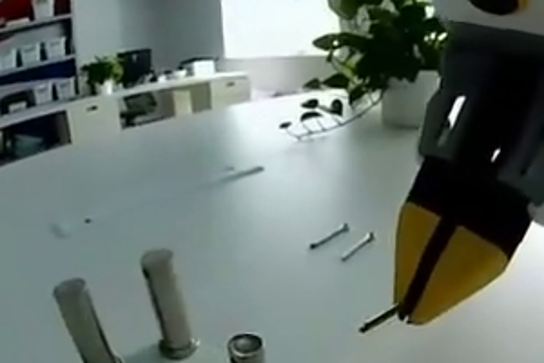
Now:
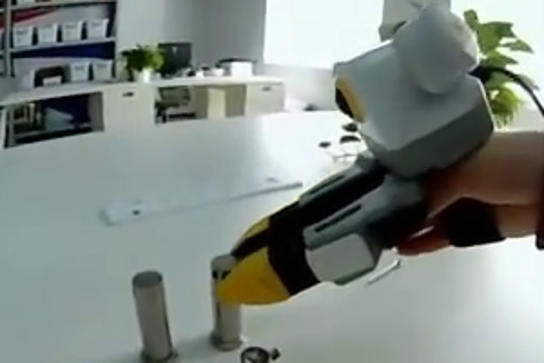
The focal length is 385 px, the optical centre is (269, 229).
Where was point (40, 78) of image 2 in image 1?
[6, 106]
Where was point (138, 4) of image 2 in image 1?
[93, 18]
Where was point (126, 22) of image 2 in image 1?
[83, 37]
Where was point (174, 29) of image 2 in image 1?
[132, 38]
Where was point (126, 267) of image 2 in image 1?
hidden
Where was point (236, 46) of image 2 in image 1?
[196, 46]
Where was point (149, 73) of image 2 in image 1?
[111, 84]
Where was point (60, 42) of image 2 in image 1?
[21, 67]
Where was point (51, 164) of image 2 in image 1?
[10, 186]
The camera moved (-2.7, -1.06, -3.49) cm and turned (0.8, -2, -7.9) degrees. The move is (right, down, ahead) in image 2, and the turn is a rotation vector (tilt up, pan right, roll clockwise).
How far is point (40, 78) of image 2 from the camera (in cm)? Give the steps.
In image 1: (6, 106)
Lens distortion: too large to triangulate
Depth by eye ~ 392.8 cm
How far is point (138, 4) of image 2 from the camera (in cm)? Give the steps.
In image 1: (93, 18)
Lens distortion: too large to triangulate
Depth by eye ~ 432.3 cm
